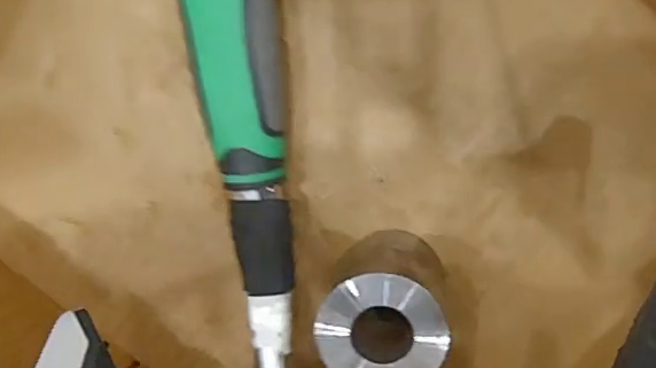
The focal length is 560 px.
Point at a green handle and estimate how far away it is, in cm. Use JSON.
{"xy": [229, 14], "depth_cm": 15.8}
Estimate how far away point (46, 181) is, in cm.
20.4
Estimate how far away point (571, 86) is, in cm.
18.2
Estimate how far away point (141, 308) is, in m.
0.217
